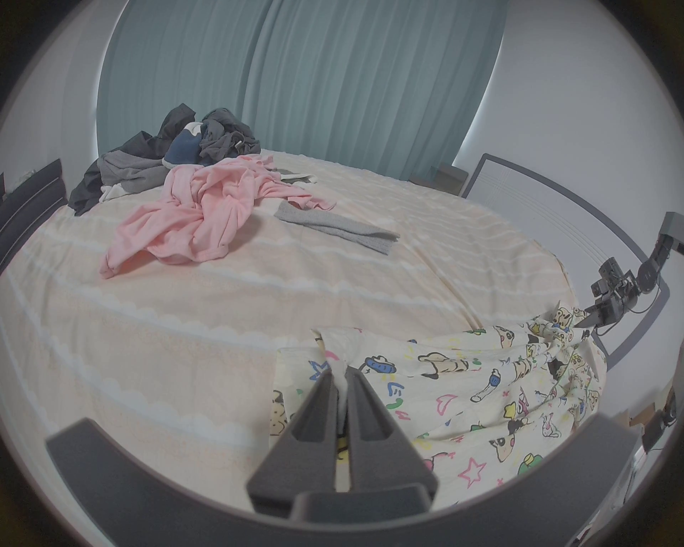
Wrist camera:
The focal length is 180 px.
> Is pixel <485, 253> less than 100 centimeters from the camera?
Yes.
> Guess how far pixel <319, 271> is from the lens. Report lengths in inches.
Roughly 9.3 inches from the viewpoint.
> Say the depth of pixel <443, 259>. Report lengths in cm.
I'd say 36.4 centimeters.
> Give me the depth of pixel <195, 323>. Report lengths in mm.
138 millimeters or so.
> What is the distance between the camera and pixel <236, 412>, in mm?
Close to 100 millimeters.
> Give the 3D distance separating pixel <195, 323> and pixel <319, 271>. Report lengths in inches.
Around 6.0 inches.
